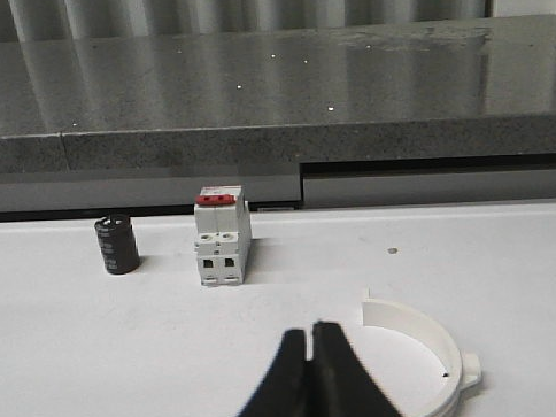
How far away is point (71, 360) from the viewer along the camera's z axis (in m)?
0.414

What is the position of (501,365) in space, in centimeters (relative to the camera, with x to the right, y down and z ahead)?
(14.8, 10.4, 36.8)

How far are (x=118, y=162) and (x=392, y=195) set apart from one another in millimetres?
280

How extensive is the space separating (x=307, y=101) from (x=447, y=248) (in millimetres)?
223

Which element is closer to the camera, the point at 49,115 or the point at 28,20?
the point at 49,115

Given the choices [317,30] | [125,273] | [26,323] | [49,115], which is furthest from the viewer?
[317,30]

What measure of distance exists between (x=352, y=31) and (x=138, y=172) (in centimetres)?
55.7

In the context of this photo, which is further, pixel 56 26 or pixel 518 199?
pixel 56 26

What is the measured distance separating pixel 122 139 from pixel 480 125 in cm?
34.4

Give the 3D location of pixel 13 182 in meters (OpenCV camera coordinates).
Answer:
(-0.281, -0.028, 0.621)

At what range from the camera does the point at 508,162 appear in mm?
572

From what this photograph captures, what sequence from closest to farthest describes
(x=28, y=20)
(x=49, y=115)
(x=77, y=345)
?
(x=77, y=345), (x=49, y=115), (x=28, y=20)

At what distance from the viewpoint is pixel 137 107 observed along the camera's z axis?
25.06 inches

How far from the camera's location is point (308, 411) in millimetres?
87

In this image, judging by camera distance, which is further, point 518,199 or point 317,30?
point 317,30

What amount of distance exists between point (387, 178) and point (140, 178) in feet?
0.845

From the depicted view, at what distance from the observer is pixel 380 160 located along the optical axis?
55.0cm

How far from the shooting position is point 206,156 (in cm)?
56.5

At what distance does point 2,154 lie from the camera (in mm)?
577

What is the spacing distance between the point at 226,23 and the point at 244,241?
2.286 ft

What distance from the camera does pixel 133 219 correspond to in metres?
0.611

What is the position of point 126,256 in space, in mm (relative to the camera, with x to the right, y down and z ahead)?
(-133, 43, 510)

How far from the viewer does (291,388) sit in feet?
0.285
